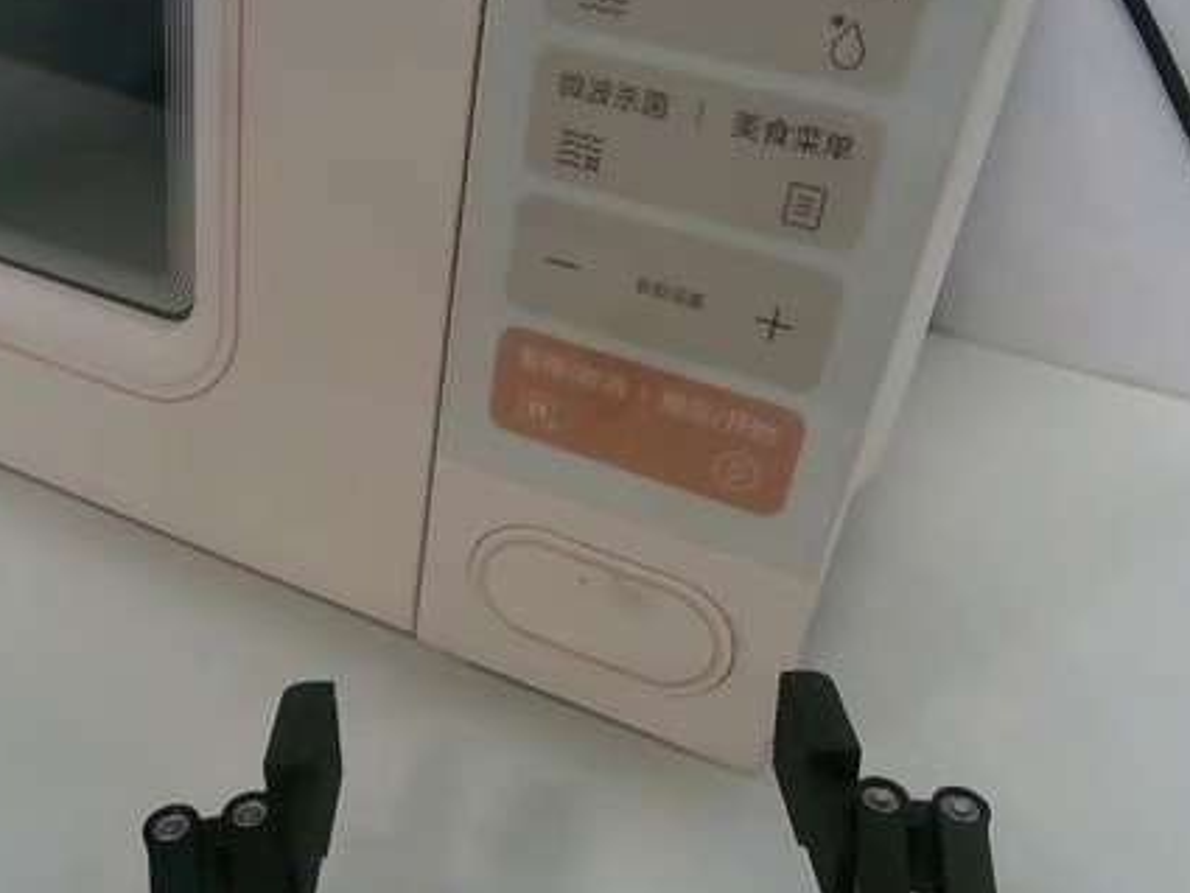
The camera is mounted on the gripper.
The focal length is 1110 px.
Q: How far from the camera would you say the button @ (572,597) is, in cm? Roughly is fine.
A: 23
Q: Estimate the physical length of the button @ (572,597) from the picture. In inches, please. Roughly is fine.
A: 2
